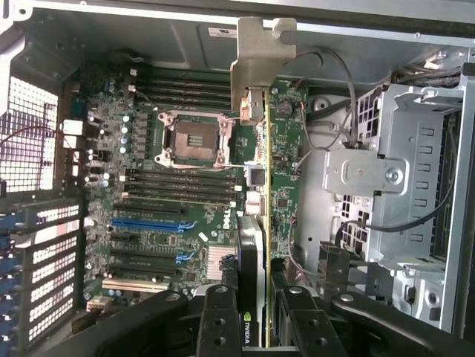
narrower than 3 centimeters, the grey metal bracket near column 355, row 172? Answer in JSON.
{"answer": false}

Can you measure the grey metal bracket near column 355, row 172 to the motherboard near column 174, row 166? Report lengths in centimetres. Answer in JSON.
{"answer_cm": 22.3}

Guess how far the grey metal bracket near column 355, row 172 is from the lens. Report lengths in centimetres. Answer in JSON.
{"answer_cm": 31.1}

